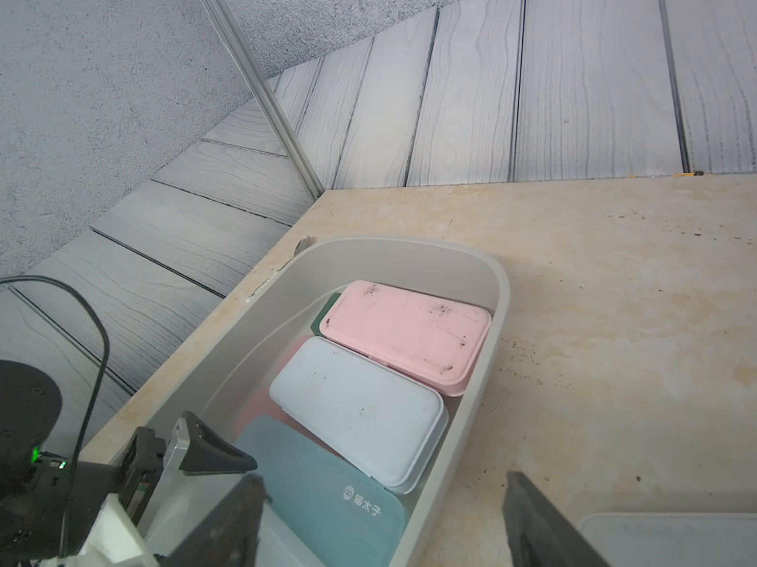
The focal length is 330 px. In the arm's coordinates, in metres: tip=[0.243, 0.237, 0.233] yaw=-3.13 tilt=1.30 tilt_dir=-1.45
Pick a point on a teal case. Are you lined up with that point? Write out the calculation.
Teal case: pixel (323, 489)
Where the gripper would land if lowered vertically: below the image
Gap right in the image ≈ -0.132 m
Gap up in the image ≈ 0.064 m
Image right, in the arm's axes = (cos(yaw), sin(yaw)) = (cos(-3.13), sin(-3.13)) = (-1.000, -0.012)
Image up, in the arm's axes = (-sin(yaw), cos(yaw)) = (0.012, -1.000)
Move = gap right × image right + gap up × image up = -0.132 × (-1.000, -0.012) + 0.064 × (0.012, -1.000) = (0.133, -0.062) m
Target = tip + move = (0.243, 0.237) + (0.133, -0.062) = (0.376, 0.175) m
Length of the move = √(0.133² + (-0.062)²) = 0.147 m
Lined up (within 0.02 m)? 0.147 ≥ 0.02, so no
